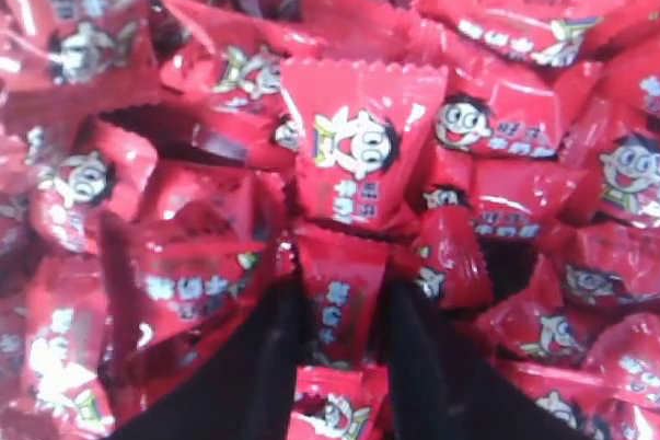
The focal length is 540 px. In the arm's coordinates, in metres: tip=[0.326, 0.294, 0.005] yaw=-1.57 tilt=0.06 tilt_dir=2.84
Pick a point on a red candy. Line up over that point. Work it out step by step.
Red candy: pixel (363, 129)
Where the gripper would land: (346, 322)
Gap right in the image ~ 0.002 m
Gap up in the image ~ 0.046 m
Image right, in the arm's axes = (cos(yaw), sin(yaw)) = (cos(-1.57), sin(-1.57)) = (0.001, -1.000)
Image up, in the arm's axes = (-sin(yaw), cos(yaw)) = (1.000, 0.001)
Move = gap right * image right + gap up * image up = 0.002 * (0.001, -1.000) + 0.046 * (1.000, 0.001) = (0.046, -0.002) m
Target = tip + move = (0.326, 0.294) + (0.046, -0.002) = (0.372, 0.292) m
Distance to move = sqrt(0.046**2 + (-0.002)**2) = 0.046 m
Lined up to begin with (within 0.02 m)? 0.046 >= 0.02, so no
